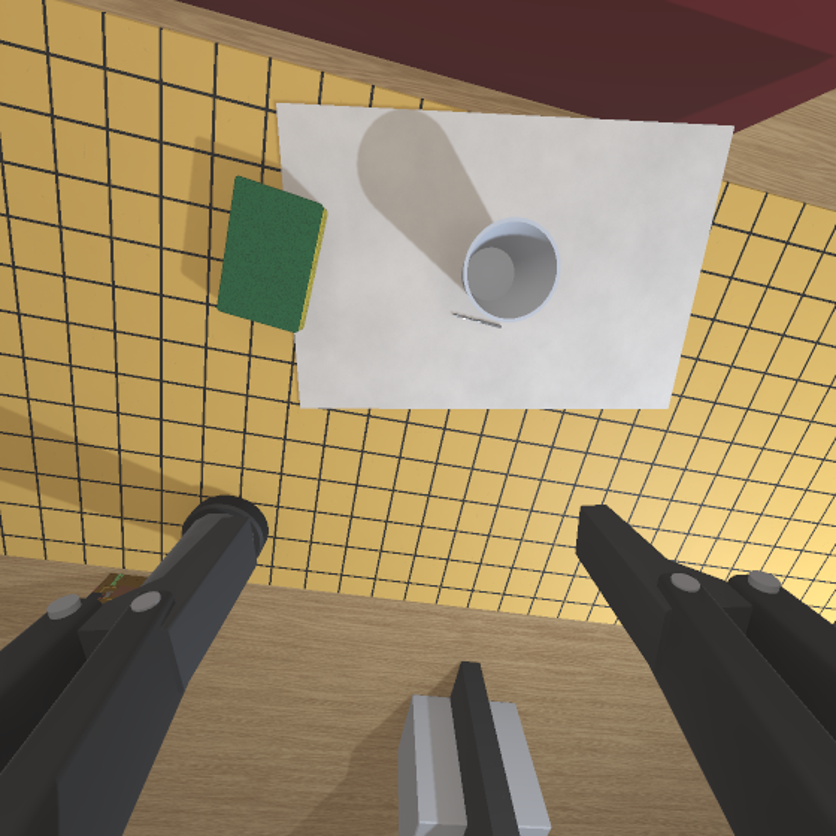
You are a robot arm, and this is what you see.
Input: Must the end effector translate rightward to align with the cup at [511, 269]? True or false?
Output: True
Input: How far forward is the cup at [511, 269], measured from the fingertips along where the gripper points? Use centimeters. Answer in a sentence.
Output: Depth-wise, along the approach, the cup at [511, 269] lies in front of the fingers by 31.3 centimeters.
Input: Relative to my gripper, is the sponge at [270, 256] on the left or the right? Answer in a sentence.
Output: With the gripper as reference, the sponge at [270, 256] sits to the left.
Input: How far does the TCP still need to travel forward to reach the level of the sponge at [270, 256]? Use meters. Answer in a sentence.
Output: Ignoring sideways offset, the sponge at [270, 256] is ahead of the fingertips along the gripper's axis by 0.279 meters.
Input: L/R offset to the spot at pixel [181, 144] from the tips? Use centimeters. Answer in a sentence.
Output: The lateral shift required before the jaws line up with the spot at pixel [181, 144] is 19.9 centimeters to the left.
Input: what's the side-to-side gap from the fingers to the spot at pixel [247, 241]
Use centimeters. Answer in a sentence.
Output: The arm's lateral step to align the jaws with the spot at pixel [247, 241] is 14.2 centimeters to the left.
